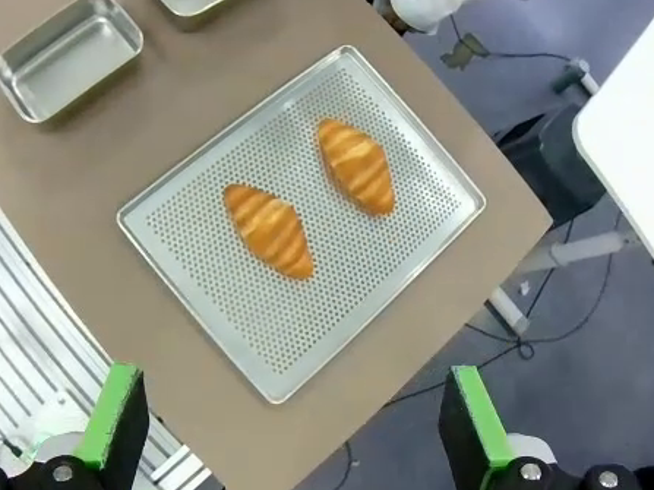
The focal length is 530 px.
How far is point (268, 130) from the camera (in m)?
0.69
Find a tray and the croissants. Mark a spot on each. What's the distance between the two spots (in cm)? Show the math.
Tray: at (413, 243), depth ≈ 69.9 cm
Croissants: at (269, 231), depth ≈ 62.2 cm
Gap across the image ≈ 18.8 cm
Depth gap = 69.9 - 62.2 = 7.7 cm
Total distance = √(gap across the image² + depth gap²) = √(18.8² + 7.7²) = 20.3 cm
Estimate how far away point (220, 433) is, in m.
0.61
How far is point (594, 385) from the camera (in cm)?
168.8
